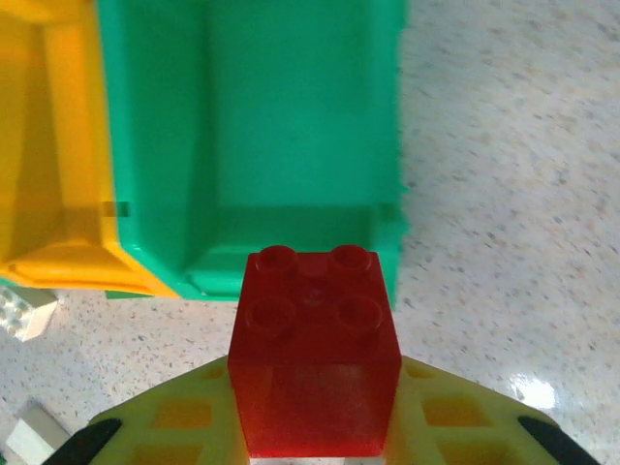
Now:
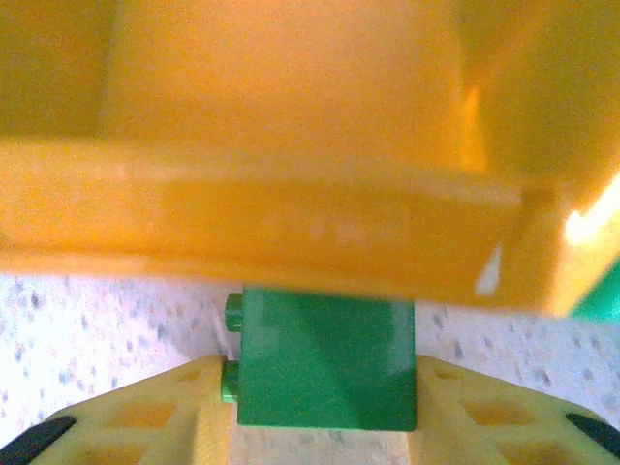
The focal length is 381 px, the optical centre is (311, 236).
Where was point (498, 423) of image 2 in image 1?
on the gripper
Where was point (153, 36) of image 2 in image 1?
[73, 171]
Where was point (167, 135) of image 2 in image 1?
[88, 213]
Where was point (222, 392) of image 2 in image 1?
moved
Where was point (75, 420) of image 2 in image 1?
on the gripper
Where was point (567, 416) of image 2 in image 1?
on the gripper
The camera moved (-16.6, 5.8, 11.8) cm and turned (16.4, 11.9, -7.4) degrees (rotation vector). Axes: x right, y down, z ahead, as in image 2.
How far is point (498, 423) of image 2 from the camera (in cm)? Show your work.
Match in image 1: it moves with the camera, so can't triangulate
Depth: about 7.1 cm
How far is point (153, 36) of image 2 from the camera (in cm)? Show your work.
Match in image 1: (73, 171)
Lens distortion: small
Without the rotation = (73, 171) rotated by (-16.4, -11.9, 7.4) degrees = (-43, 239)
Parallax in y = 239 - 36 = 203 px
Pixels from centre = 239 - 236 = 3 px
Depth = (focal length * move down - pixels from centre * move ahead) / parallax = (381 * 5.8 - 3 * 11.8) / 203 = (2209.8 - 35.4) / 203 = 2174.4 / 203 = 10.7 cm
